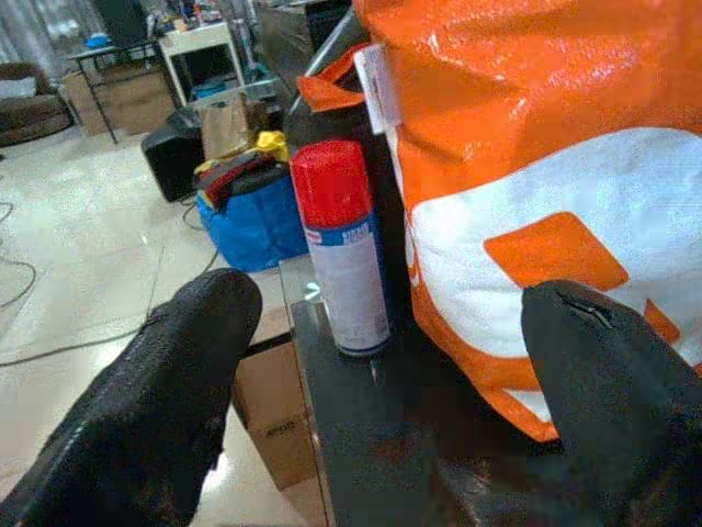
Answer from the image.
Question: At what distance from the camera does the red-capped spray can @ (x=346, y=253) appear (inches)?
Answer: 14.2 inches

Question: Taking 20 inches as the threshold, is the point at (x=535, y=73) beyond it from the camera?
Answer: no

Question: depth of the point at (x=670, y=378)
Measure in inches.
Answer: 2.5 inches

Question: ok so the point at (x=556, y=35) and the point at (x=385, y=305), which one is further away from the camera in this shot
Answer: the point at (x=385, y=305)

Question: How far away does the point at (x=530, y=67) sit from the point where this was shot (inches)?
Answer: 8.3 inches

